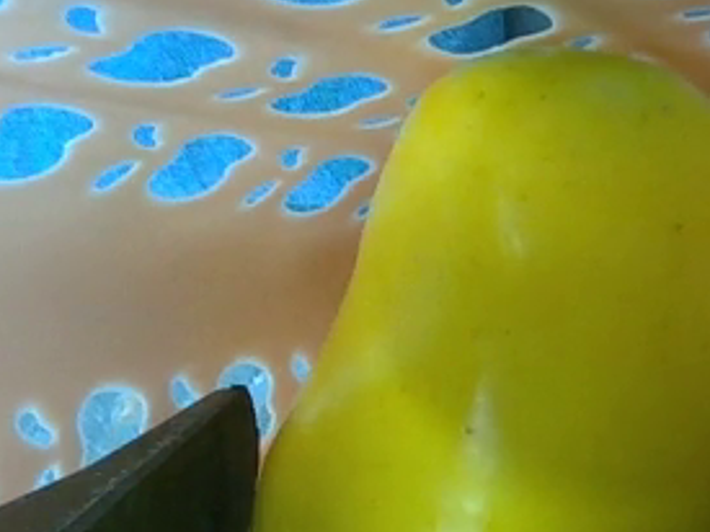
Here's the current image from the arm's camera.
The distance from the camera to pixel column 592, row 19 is 99 millimetres.
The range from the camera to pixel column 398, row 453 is 105 millimetres.
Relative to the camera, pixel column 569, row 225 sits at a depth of 98 millimetres.
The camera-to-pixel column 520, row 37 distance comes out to 104 millimetres.
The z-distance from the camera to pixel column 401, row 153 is 111 millimetres.
